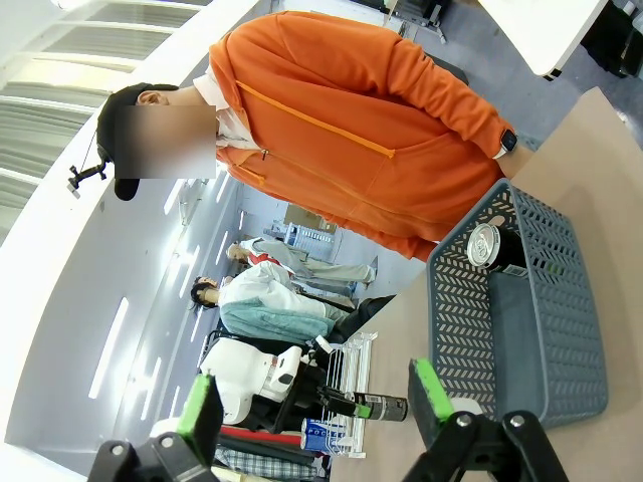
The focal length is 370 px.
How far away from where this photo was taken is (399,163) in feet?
2.12

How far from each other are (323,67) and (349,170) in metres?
0.20

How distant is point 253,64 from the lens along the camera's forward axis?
1.862 ft

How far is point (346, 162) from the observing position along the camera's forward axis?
65.7cm

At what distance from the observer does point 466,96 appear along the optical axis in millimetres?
550

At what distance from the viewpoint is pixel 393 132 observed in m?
0.61

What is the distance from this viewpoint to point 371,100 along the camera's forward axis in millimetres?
583

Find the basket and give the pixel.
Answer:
(532, 332)

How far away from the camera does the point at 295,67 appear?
56.4cm

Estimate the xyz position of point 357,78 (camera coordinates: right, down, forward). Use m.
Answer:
(0.068, -0.290, 0.564)

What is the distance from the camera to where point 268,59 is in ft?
1.84

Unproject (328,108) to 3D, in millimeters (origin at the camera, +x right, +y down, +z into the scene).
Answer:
(20, -245, 595)
